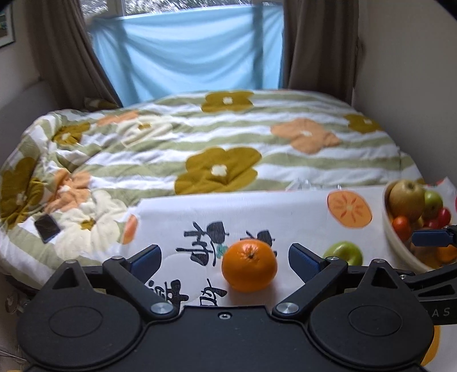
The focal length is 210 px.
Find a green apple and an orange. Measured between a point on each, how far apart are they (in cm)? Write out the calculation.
Green apple: pixel (346, 251), depth ~ 20.7 cm
Orange: pixel (250, 265), depth ~ 20.7 cm
Gap across the image ~ 11.2 cm
Depth gap = 20.7 - 20.7 = 0.0 cm
Total distance = sqrt(gap across the image**2 + depth gap**2) = sqrt(11.2**2 + 0.0**2) = 11.2 cm
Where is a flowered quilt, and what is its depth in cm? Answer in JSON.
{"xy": [81, 168], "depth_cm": 74.9}
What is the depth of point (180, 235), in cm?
29.1
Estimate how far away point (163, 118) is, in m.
0.951
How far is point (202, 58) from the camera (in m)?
1.220
